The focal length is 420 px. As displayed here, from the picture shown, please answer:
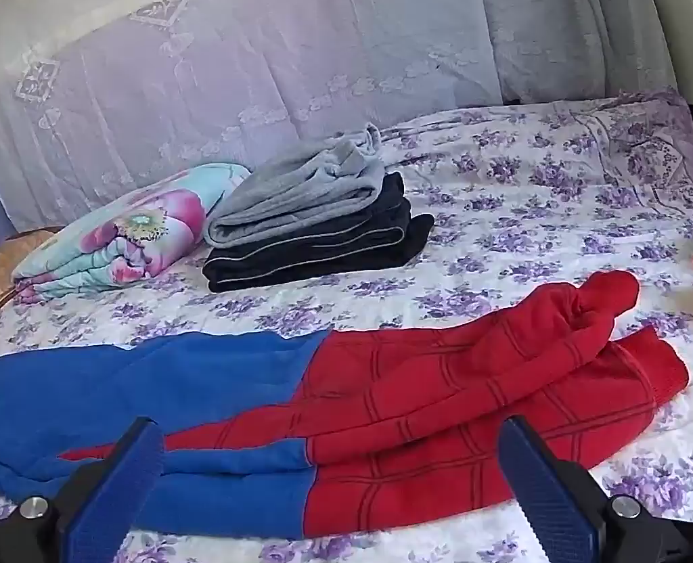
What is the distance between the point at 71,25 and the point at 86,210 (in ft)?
1.867

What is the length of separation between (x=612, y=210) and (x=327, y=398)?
563 millimetres

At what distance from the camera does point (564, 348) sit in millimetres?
205

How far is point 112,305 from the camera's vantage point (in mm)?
517

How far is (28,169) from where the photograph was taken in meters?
0.981

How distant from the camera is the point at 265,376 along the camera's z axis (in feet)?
0.955

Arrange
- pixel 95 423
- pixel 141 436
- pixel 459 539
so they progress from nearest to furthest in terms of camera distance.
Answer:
pixel 141 436 < pixel 459 539 < pixel 95 423

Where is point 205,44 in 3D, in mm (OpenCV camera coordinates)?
(-330, -573, 841)

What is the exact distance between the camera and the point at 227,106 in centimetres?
89.6

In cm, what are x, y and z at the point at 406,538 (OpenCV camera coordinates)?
(2.8, 11.4, 15.9)

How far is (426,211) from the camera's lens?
2.187 feet

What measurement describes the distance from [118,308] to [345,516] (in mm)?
461

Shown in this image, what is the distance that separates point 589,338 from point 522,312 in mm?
48

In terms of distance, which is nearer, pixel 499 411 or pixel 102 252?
pixel 499 411

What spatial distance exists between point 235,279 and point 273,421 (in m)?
0.321

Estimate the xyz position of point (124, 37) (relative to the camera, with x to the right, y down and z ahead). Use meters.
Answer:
(-0.565, -0.644, 0.834)

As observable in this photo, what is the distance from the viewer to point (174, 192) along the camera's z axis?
0.737 m

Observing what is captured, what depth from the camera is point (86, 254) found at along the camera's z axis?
0.633m

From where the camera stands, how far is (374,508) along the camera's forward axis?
0.170 meters

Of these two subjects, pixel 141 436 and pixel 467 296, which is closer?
pixel 141 436

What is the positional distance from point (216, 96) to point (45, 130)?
0.573m

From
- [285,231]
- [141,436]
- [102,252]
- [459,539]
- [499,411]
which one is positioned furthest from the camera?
[102,252]
